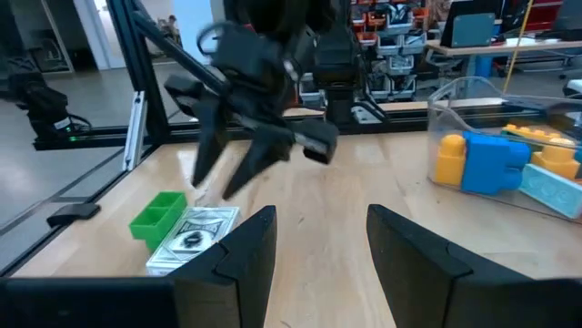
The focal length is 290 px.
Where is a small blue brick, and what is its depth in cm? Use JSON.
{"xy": [546, 187], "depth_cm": 31.3}
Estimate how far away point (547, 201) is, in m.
0.314
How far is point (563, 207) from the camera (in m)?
0.301
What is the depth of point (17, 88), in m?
0.539
